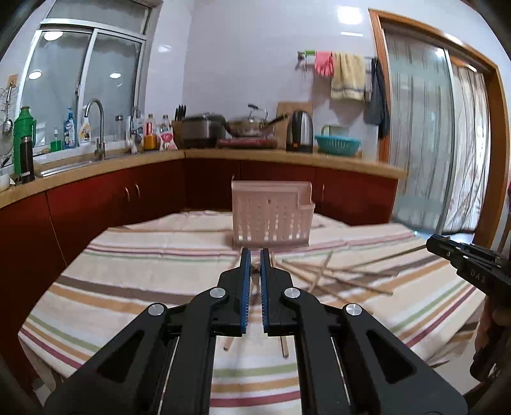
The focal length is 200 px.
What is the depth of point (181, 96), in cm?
157.4
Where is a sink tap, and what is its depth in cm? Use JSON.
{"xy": [100, 141], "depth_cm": 88.9}
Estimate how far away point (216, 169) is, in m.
0.998
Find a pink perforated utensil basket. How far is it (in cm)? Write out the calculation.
Pixel: (272, 214)
Edges: (232, 214), (313, 214)
Size in pixels = 313 - 232 = 81 px
Real size ≈ 17.9 cm
Depth = focal length * real size / size in pixels = 200 * 17.9 / 81 = 44.2 cm
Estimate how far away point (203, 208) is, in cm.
111.3
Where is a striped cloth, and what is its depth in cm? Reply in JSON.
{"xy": [165, 260], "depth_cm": 38.2}
